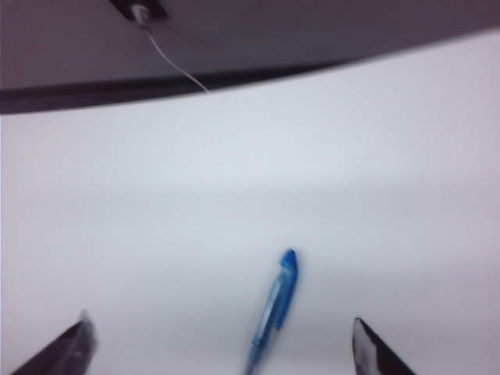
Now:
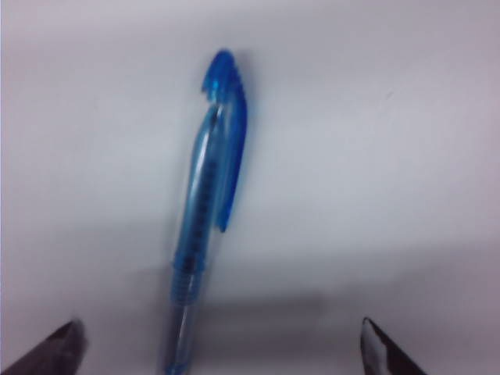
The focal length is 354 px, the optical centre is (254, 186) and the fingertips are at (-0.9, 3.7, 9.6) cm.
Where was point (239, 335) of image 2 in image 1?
out of view
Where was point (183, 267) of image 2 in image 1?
[258, 344]
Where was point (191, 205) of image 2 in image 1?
[267, 314]
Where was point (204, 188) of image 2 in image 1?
[273, 306]
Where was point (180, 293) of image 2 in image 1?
[254, 358]
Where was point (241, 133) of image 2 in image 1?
[294, 284]
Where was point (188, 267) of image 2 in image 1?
[260, 344]
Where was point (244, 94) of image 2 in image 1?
[297, 267]
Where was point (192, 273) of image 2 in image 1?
[261, 348]
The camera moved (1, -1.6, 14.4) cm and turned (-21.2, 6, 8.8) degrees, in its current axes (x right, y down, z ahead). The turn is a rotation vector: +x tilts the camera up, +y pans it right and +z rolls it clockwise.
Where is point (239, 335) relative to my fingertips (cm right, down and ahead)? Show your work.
In image 1: out of view, so can't triangulate
Estimated depth ~ 13.6 cm
Right of the camera = (x - centre x) * depth / focal length = (239 - 254) * 13.6 / 354 = -0.6 cm
Down from the camera = (y - centre y) * depth / focal length = (335 - 186) * 13.6 / 354 = 5.7 cm
Offset = (right, down, depth) - fingertips = (-0.6, 5.7, 13.6) - (-0.9, 3.7, 9.6) = (0.3, 2.0, 4.0) cm
Between the fingers? no
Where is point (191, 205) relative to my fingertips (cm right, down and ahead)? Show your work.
In image 1: (267, 314)
Lens distortion: small
Corrected for the turn = (267, 314) rotated by (21.2, -6, -8.8) degrees = (238, 178)
Parallax in x = 238 - 191 = 47 px
Pixels from centre = 238 - 254 = -16 px
Depth = (focal length * move right - pixels from centre * move ahead) / parallax = (354 * 1 - (-16) * 14.4) / 47 = (354 - (-230.4)) / 47 = 584.4 / 47 = 12.4 cm
Right of the camera = (x - centre x) * depth / focal length = (191 - 254) * 12.4 / 354 = -2.2 cm
Down from the camera = (y - centre y) * depth / focal length = (205 - 186) * 12.4 / 354 = 0.7 cm
Offset = (right, down, depth) - fingertips = (-2.2, 0.7, 12.4) - (-0.9, 3.7, 9.6) = (-1.3, -3.0, 2.8) cm
Between the fingers? no
